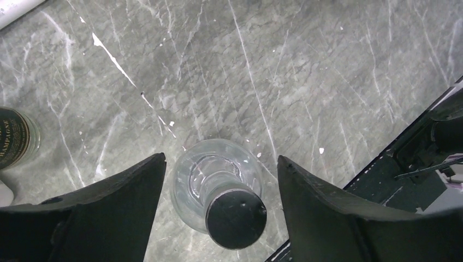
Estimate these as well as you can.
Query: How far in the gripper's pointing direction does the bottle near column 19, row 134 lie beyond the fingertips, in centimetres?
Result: 9.2 centimetres
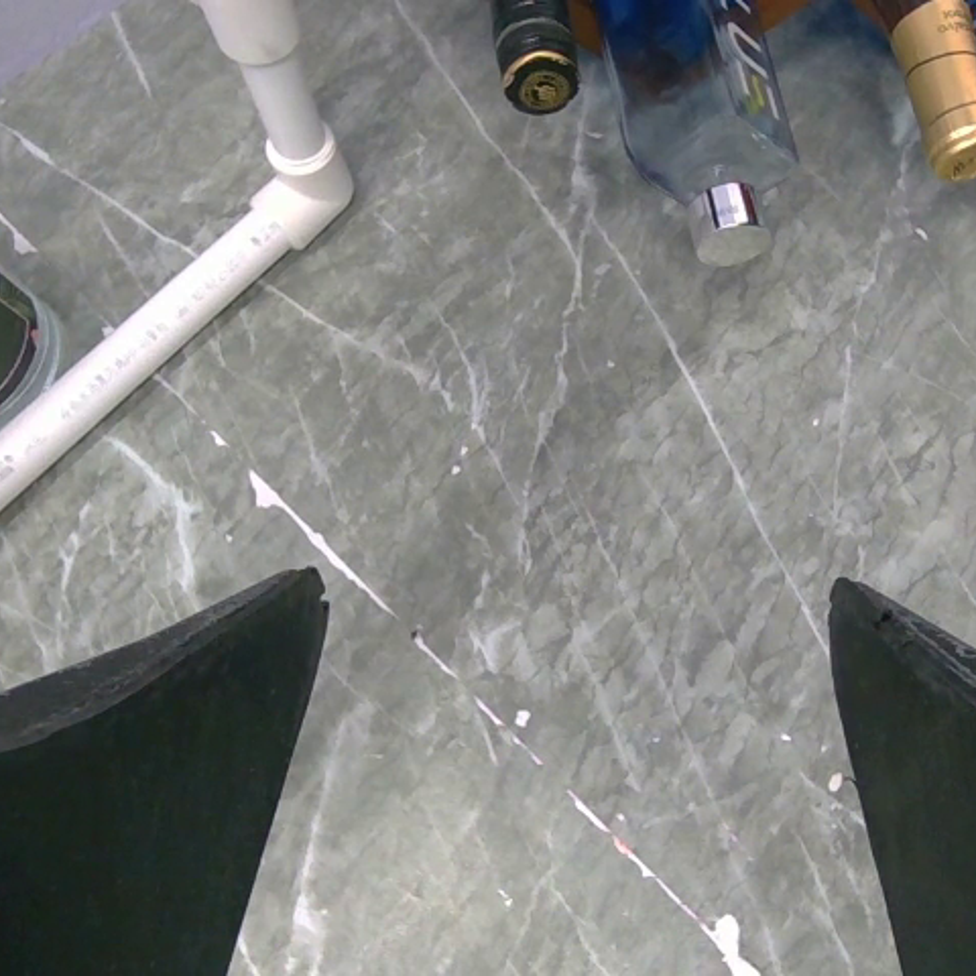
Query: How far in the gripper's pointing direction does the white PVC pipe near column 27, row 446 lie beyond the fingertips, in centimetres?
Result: 18.4 centimetres
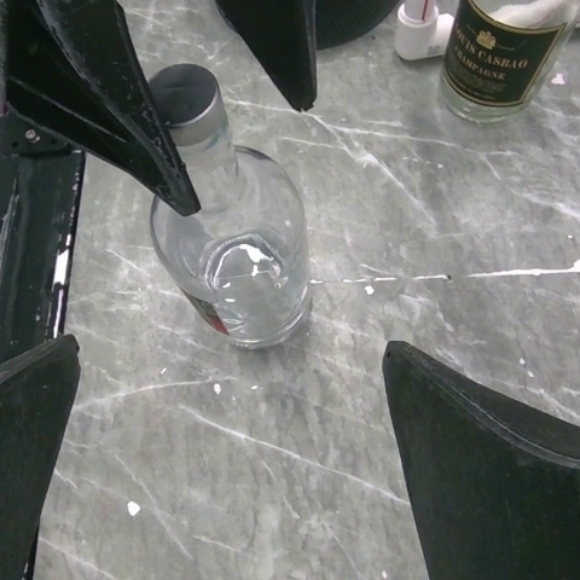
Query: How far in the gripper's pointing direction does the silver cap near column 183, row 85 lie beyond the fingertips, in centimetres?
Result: 11.5 centimetres
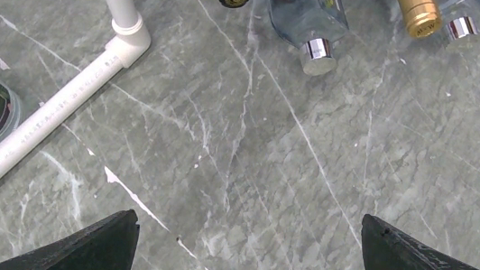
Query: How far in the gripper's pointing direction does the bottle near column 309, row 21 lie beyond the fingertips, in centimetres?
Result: 27.3 centimetres
